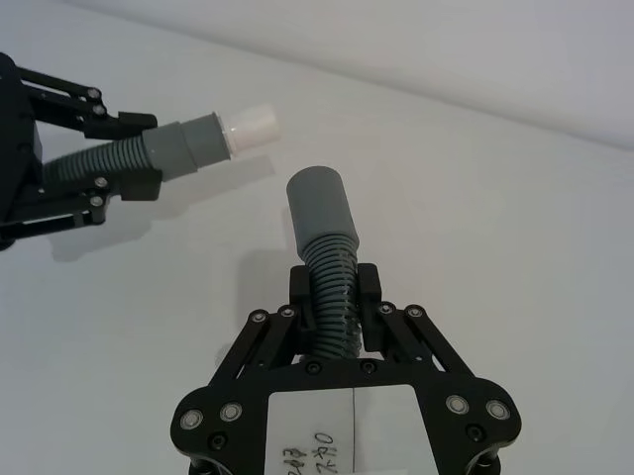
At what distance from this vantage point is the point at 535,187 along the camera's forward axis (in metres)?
0.205

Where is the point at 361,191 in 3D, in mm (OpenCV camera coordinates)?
(25, -25, 214)

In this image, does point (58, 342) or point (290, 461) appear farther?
point (58, 342)

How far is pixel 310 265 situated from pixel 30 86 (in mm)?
135

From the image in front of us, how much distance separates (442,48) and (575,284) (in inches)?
7.18

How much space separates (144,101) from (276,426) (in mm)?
247

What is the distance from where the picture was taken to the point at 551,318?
0.169 m

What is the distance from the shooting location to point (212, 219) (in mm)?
214

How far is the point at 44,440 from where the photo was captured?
16.5 centimetres

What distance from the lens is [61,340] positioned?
185 mm

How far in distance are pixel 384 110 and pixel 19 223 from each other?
0.653 ft

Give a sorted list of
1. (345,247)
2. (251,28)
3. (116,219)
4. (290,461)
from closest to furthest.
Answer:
(290,461)
(345,247)
(116,219)
(251,28)

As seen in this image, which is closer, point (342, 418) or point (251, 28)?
point (342, 418)

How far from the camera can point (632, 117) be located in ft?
0.796

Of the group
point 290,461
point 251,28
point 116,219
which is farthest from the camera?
point 251,28

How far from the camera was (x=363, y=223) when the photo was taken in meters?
0.204

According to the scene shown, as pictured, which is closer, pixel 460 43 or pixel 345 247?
pixel 345 247

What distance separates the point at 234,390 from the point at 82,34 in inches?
13.75

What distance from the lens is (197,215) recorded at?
216mm

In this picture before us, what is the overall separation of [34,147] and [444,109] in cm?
21.4

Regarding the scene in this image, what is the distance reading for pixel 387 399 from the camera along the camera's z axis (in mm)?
105

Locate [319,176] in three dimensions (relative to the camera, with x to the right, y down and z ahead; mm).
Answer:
(2, -26, 168)

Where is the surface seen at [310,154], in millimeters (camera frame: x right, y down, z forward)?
(-3, -49, 232)
